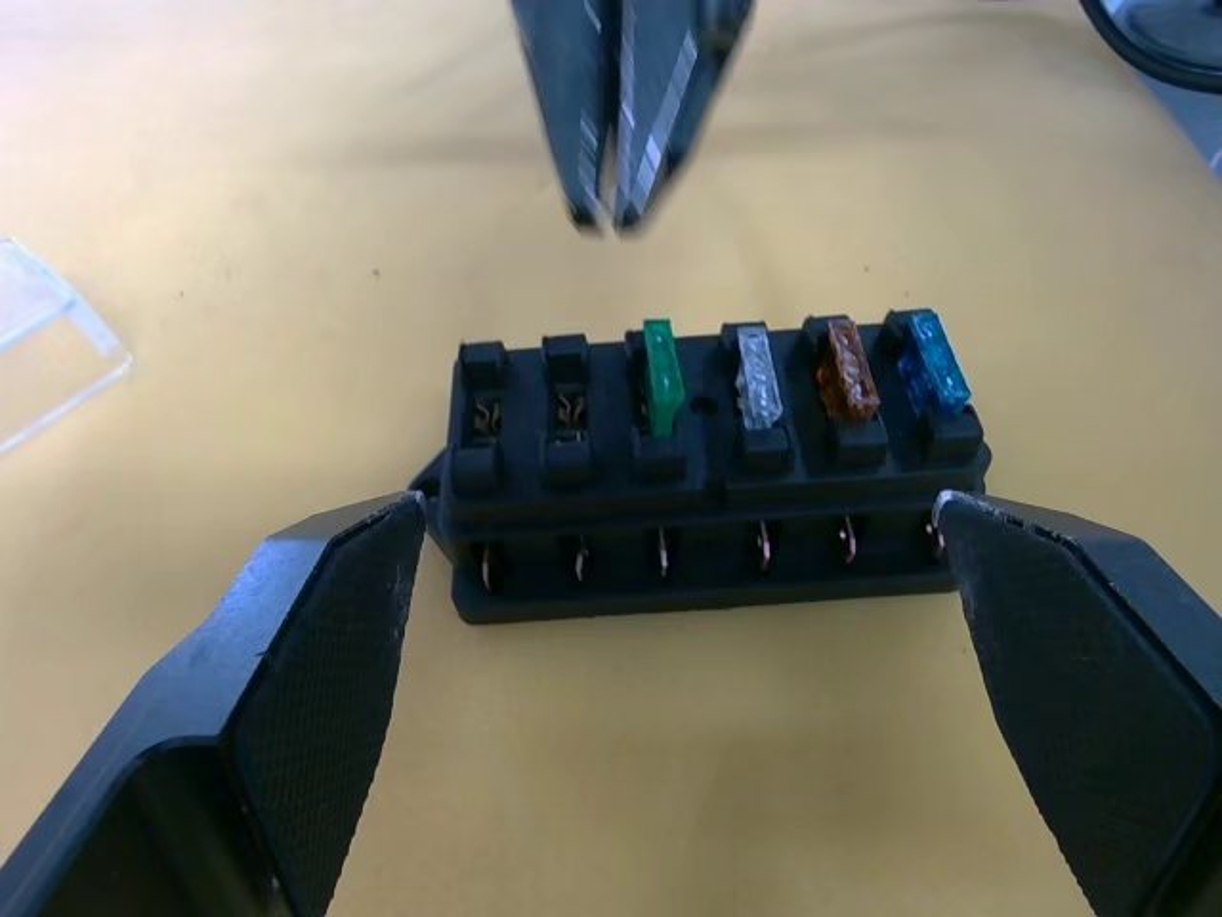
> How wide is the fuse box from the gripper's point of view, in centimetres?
5.1 cm.
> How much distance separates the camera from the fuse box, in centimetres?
12.4 cm.
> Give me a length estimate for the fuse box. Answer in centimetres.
10.3 cm.
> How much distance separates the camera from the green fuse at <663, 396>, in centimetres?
12.8 cm.
